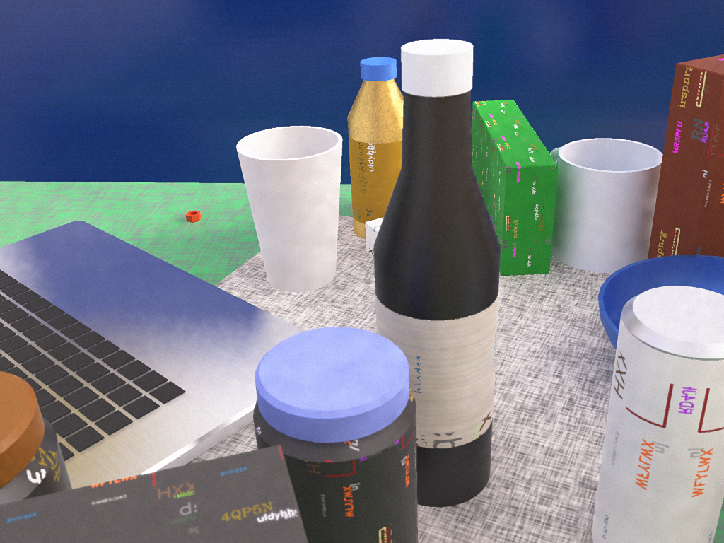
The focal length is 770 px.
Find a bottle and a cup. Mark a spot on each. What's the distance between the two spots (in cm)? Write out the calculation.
Bottle: pixel (375, 141), depth ≈ 64.6 cm
Cup: pixel (294, 202), depth ≈ 57.0 cm
Offset across the image ≈ 8.4 cm
Depth offset = 64.6 − 57.0 = 7.6 cm
Straight-line distance = √(offset across the image² + depth offset²) = √(8.4² + 7.6²) = 11.3 cm
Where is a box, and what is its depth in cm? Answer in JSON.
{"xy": [515, 185], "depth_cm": 58.7}
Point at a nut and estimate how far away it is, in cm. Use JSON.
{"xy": [193, 216], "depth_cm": 74.3}
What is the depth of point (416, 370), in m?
0.367
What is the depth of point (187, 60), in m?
0.952
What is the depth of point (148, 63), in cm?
96.1
